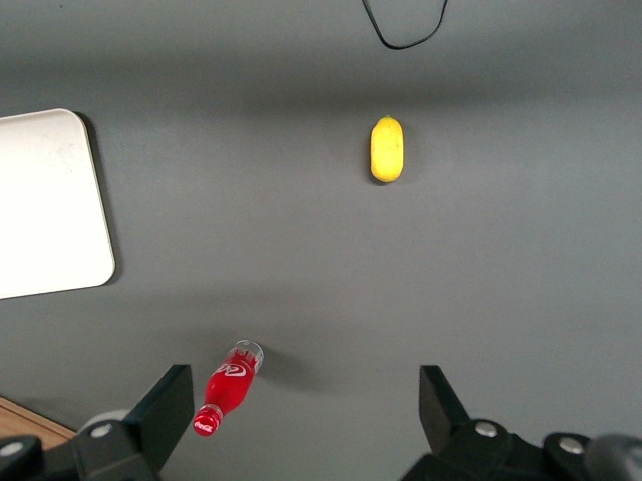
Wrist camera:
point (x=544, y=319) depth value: 23.5 in
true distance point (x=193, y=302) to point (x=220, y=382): 6.2 in
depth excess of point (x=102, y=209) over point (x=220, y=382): 3.8 in
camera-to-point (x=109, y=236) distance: 23.3 in
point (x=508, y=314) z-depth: 23.4 in
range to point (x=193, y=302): 23.8 in
